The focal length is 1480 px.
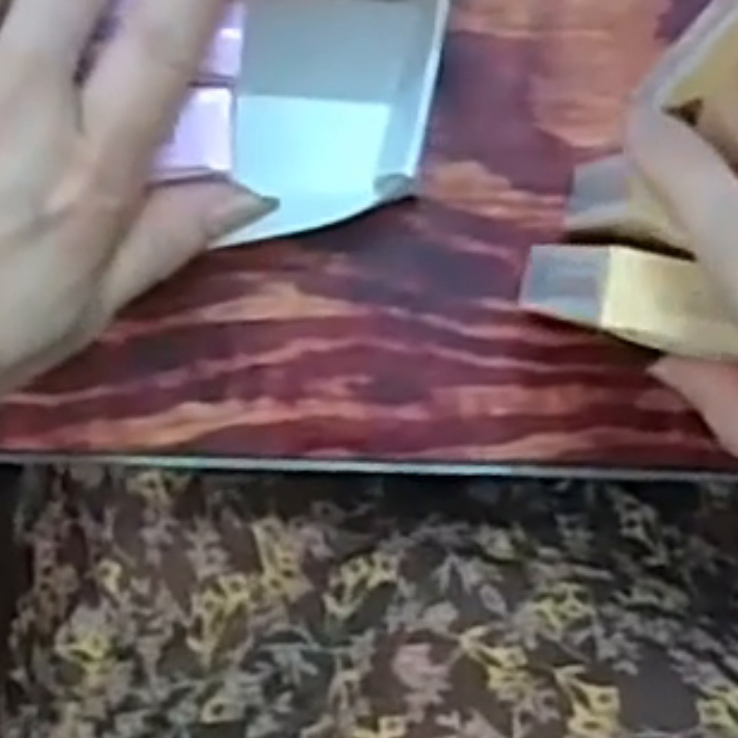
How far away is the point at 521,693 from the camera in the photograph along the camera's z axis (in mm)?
423

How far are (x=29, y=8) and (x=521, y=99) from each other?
18.4 centimetres

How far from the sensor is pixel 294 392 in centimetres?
46.5

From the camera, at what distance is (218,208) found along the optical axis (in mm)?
374

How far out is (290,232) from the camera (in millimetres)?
463

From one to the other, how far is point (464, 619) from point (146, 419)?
11.6 cm

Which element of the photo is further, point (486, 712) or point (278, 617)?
point (278, 617)

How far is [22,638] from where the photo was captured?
1.737ft

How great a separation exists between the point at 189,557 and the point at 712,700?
0.18 metres

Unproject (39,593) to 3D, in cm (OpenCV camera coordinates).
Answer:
(-11.6, 7.9, 52.6)

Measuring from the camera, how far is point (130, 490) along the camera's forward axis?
518 mm

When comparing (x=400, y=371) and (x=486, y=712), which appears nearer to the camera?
(x=486, y=712)

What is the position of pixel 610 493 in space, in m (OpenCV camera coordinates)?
(0.085, 0.043, 0.529)

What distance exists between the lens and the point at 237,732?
47.8 centimetres

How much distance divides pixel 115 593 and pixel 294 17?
20.2 centimetres

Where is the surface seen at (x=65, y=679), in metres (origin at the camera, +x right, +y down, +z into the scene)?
(-0.103, 0.105, 0.511)

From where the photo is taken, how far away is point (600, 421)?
0.48 meters

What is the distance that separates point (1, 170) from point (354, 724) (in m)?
0.20

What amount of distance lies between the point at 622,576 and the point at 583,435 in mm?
52

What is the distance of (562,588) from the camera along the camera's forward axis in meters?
0.47
